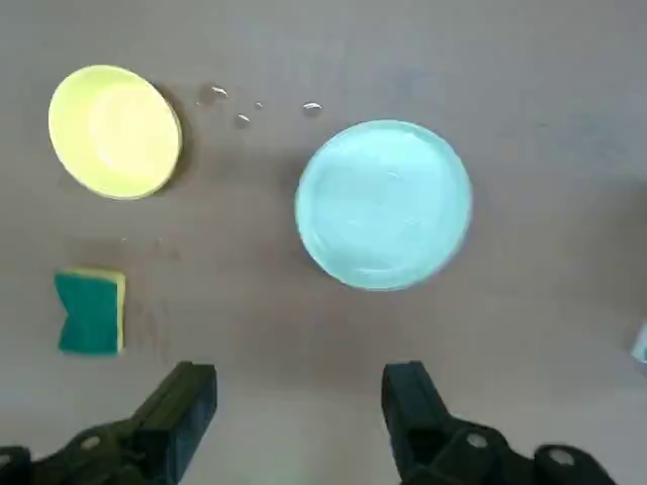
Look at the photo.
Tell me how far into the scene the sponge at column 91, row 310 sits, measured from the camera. Approx. 0.447m.
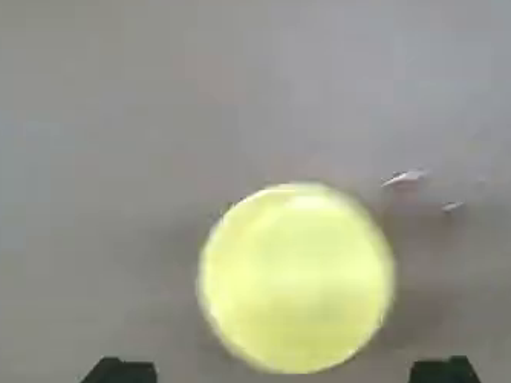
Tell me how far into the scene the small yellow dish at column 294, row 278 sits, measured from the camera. Approx. 0.408m.
